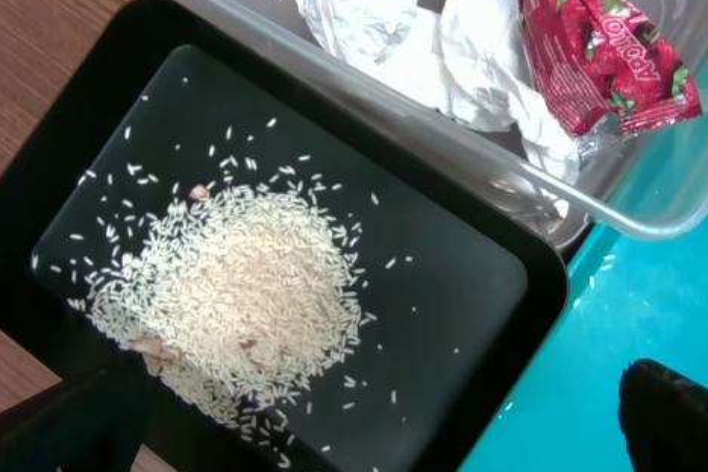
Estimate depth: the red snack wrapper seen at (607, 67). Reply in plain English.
About 210 mm.
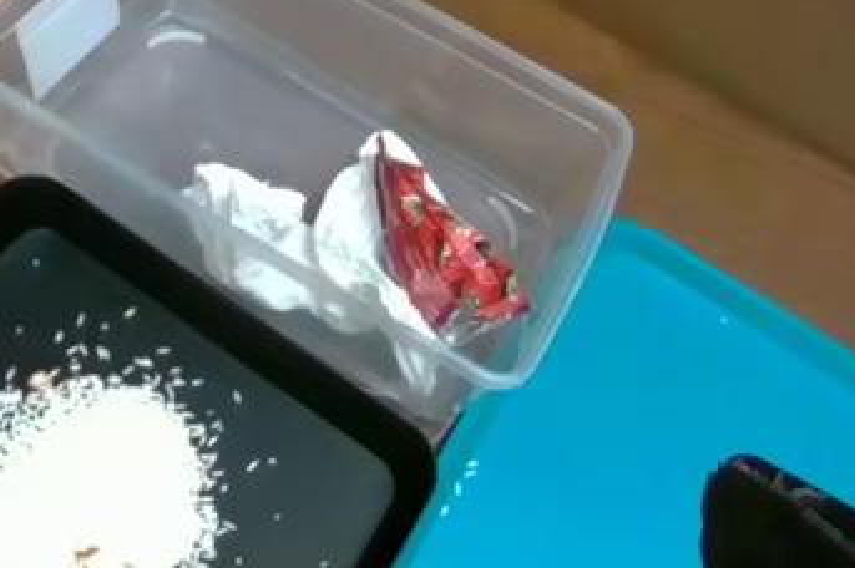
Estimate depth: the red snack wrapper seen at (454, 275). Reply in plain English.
About 419 mm.
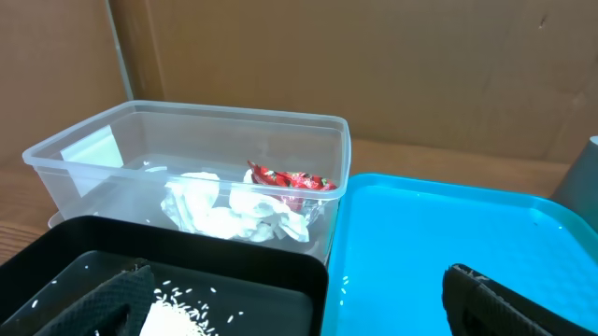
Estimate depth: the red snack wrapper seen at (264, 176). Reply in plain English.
About 361 mm.
